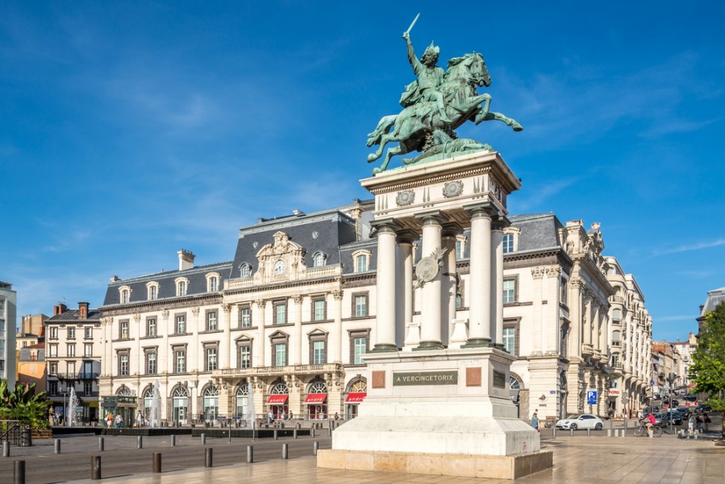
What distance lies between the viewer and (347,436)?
20000 millimetres

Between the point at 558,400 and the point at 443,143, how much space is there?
127ft

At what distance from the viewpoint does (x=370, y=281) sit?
63.8m

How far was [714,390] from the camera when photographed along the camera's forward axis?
4122 cm

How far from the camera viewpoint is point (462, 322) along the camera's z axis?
20.5 meters

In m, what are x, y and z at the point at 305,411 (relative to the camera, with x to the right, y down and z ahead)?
(-5.22, 15.43, 65.88)

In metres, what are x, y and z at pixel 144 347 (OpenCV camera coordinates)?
(-23.42, 11.36, 77.75)

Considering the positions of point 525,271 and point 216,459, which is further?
point 525,271

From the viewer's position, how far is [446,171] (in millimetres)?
21234

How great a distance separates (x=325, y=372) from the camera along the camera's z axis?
6450 cm

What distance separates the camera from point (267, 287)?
69.3 metres

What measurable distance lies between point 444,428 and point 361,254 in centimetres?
4627

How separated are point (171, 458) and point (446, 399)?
38.5 ft

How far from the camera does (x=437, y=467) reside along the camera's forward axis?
17.7 m

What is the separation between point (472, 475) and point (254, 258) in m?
56.0

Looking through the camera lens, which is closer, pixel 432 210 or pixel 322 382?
pixel 432 210

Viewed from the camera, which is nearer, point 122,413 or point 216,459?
point 216,459

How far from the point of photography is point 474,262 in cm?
2025

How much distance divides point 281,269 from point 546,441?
36.5 metres

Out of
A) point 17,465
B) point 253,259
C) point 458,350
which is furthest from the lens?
point 253,259

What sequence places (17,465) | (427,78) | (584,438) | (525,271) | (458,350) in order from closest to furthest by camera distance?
(17,465)
(458,350)
(427,78)
(584,438)
(525,271)

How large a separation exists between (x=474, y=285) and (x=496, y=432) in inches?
165

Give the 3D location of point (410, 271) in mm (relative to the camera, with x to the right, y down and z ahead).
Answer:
(1492, 936, 22672)
